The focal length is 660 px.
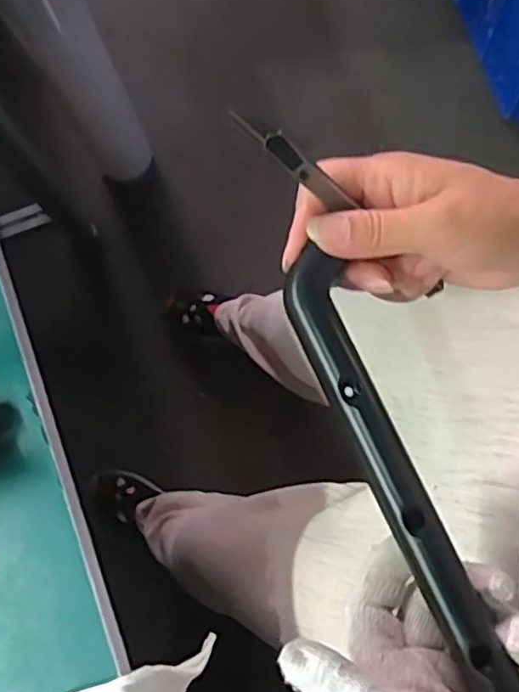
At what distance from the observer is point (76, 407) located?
1.08 metres

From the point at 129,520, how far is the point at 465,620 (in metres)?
0.89

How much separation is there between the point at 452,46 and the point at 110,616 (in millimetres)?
1307

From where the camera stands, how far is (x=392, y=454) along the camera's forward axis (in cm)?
29.7

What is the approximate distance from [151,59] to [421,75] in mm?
543

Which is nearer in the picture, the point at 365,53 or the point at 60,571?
the point at 60,571

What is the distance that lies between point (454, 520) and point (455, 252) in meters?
0.21

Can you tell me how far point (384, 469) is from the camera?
0.965 feet

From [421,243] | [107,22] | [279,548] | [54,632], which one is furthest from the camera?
[107,22]

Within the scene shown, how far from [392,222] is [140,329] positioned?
2.950 feet

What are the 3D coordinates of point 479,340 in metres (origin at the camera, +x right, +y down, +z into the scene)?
(0.167, -0.004, 0.492)

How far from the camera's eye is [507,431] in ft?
1.38

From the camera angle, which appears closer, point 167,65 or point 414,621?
point 414,621

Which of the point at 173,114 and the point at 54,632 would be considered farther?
the point at 173,114

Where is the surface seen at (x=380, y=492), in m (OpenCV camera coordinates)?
(0.055, 0.067, 0.299)

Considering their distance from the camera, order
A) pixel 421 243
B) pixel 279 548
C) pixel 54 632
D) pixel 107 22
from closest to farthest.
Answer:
pixel 421 243
pixel 54 632
pixel 279 548
pixel 107 22

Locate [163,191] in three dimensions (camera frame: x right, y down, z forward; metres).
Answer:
(-0.184, -0.298, 1.281)

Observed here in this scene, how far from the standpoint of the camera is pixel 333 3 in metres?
1.39

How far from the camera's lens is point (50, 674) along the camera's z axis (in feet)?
1.30

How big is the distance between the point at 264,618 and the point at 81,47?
0.85 meters

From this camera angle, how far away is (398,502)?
11.40 inches

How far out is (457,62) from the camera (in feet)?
4.34

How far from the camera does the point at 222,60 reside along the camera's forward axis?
4.463ft
